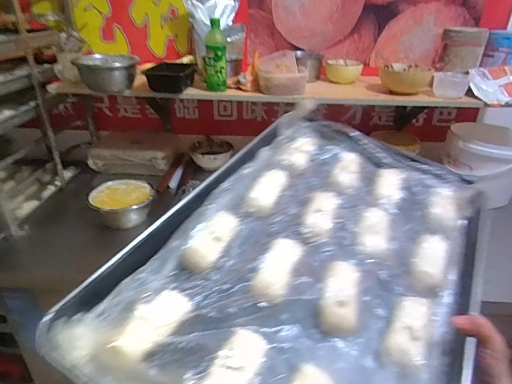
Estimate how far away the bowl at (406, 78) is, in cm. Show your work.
Edge pixels: (379, 75), (433, 75)
Real span ≈ 19.2 cm
Span in the image = 433 - 379 = 54 px
Focal length ≈ 350 px
Distance from the camera = focal length * real span / span in the image = 350 * 19.2 / 54 = 124.4 cm
